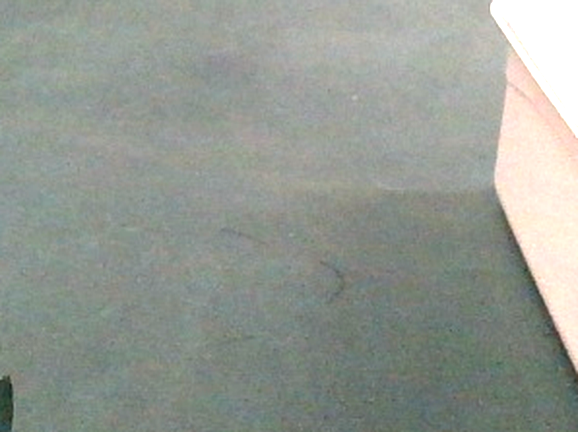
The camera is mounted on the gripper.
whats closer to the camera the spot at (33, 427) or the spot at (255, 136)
The spot at (33, 427).
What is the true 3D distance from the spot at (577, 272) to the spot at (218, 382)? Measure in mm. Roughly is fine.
Roughly 187 millimetres.
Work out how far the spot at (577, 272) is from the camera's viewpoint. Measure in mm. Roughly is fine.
Roughly 391 millimetres.
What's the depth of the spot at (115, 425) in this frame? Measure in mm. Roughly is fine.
Roughly 369 millimetres.
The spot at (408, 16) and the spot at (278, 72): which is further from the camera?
The spot at (408, 16).
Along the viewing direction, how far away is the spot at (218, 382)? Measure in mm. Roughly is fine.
Roughly 396 millimetres.
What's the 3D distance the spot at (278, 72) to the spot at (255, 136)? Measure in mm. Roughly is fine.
Roughly 142 millimetres.
